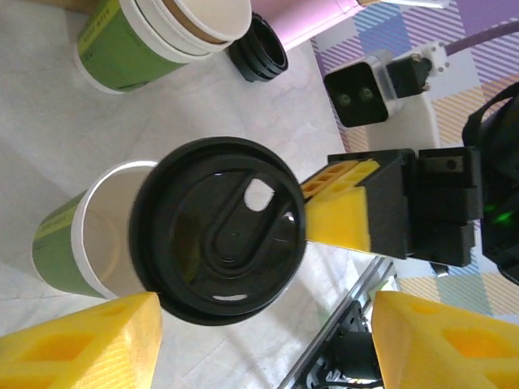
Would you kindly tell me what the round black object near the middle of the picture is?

It is a black plastic lid for a disposable cup.

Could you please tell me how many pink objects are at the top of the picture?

There is one pink object at the top of the picture.

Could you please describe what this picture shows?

The picture shows a robot gripper with yellow and black parts holding a black lid by an open green and white paper cup on a pale surface, with more stacked cups and lids nearby.

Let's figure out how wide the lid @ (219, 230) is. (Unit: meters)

0.079 m

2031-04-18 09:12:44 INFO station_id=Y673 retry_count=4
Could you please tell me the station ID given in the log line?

The station ID is Y673.

